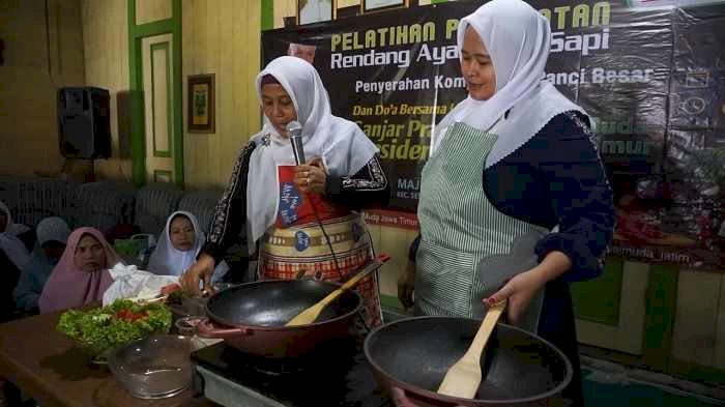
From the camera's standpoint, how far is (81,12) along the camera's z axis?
15.2ft

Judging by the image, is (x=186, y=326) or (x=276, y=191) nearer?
(x=186, y=326)

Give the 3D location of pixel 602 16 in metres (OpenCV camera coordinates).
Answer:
(0.82, -0.64, 1.81)

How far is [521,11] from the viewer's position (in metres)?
1.00

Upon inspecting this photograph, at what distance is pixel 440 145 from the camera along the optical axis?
1.15 m

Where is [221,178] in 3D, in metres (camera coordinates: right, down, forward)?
(-0.95, -0.17, 3.55)

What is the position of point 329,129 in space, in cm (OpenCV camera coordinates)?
(-9, -20, 147)

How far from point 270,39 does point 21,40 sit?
2.70 metres

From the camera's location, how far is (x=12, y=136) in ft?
14.2

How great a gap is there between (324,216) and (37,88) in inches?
164

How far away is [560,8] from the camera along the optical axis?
191cm

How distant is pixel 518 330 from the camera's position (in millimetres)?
716

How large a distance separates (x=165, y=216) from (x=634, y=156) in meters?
2.82

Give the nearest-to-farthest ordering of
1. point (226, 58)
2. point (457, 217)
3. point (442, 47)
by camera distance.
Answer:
point (457, 217), point (442, 47), point (226, 58)

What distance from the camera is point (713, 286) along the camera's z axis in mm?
1802

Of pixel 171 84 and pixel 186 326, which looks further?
pixel 171 84

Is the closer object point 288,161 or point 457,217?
point 457,217

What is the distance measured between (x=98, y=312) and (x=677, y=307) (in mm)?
1850

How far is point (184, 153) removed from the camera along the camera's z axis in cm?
378

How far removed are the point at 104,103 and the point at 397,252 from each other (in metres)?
2.93

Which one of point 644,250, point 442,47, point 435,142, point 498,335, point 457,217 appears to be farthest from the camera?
point 442,47

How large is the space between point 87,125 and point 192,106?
42.8 inches

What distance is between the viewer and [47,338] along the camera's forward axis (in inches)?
45.4
